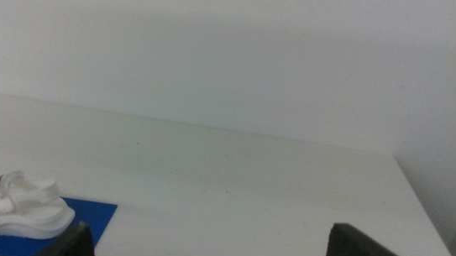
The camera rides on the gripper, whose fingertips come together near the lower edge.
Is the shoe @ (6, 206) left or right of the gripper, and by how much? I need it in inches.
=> Left 6.9 inches.
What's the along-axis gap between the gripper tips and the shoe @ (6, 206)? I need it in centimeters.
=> 20.7 centimeters.
